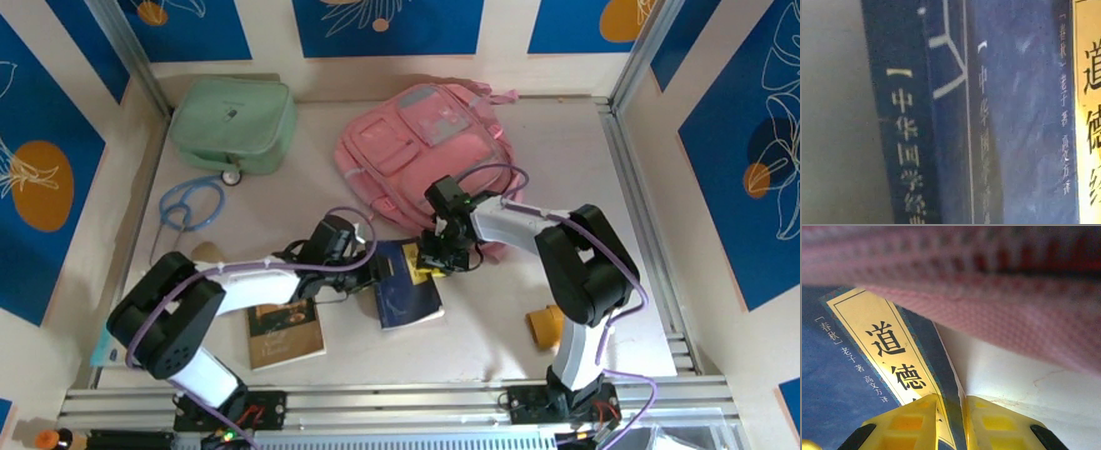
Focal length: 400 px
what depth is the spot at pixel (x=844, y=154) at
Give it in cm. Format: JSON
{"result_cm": 9.7}

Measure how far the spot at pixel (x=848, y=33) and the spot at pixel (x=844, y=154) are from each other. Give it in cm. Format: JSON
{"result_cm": 2.8}

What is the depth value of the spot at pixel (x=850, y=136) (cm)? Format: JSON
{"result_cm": 9.8}

